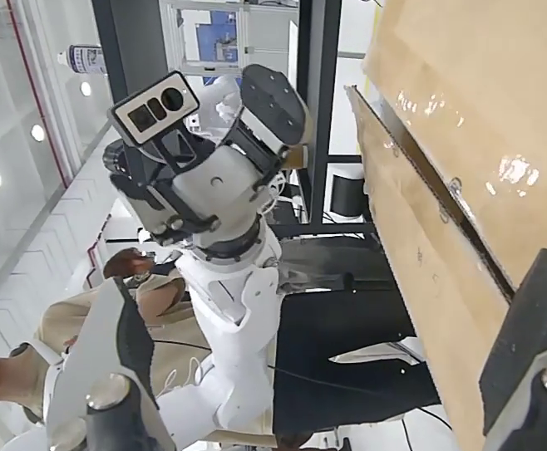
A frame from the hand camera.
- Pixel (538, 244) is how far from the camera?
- 0.107 m
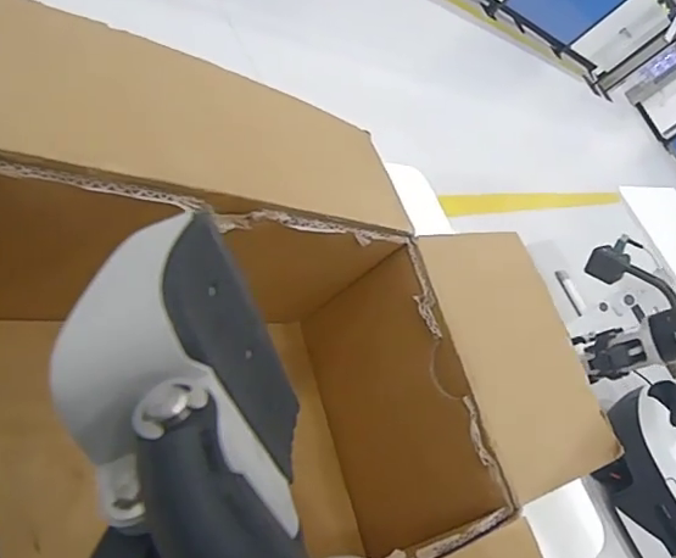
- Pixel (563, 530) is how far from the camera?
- 0.694 m
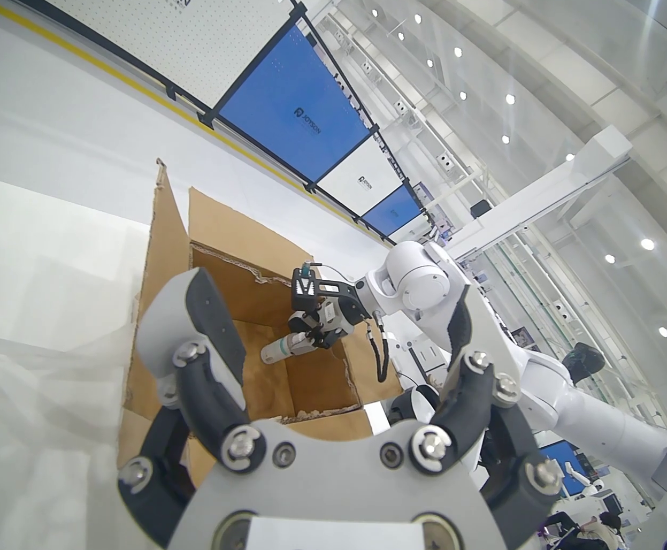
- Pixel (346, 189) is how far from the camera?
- 3.648 m
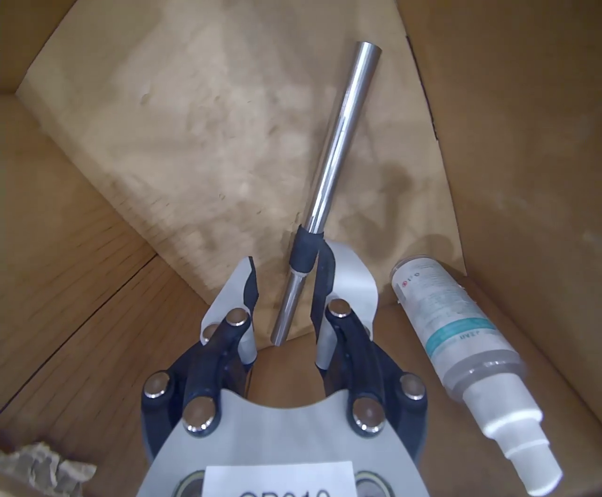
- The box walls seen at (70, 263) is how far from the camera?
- 0.132 m
